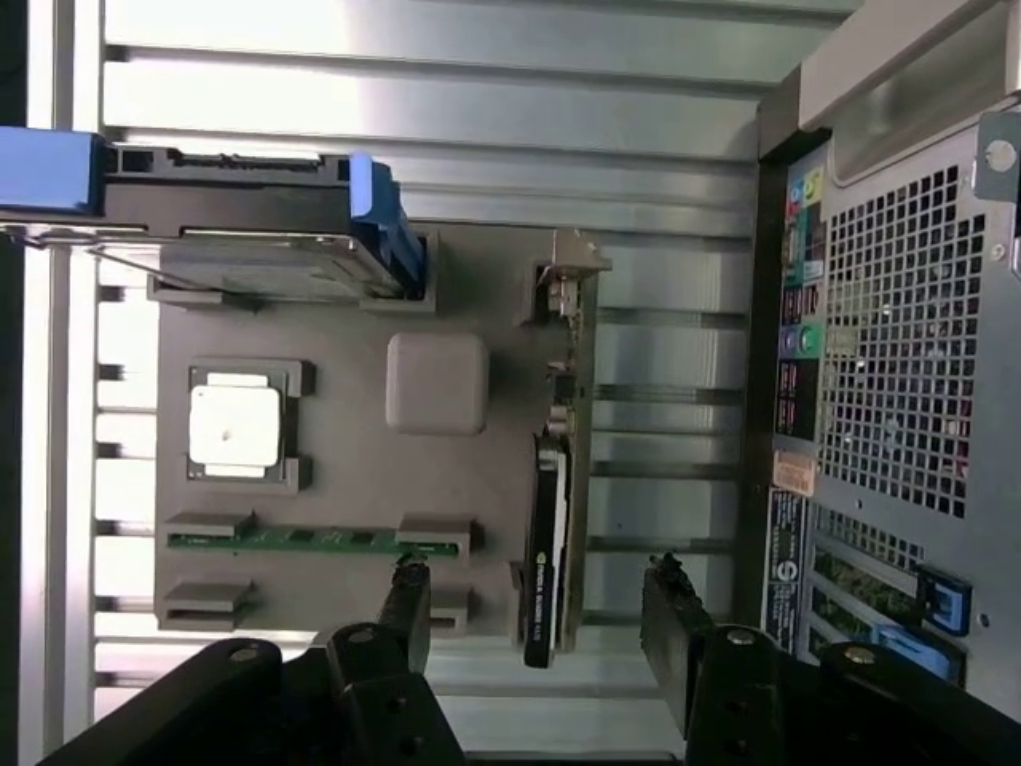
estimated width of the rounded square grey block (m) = 0.029
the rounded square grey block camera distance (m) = 0.178
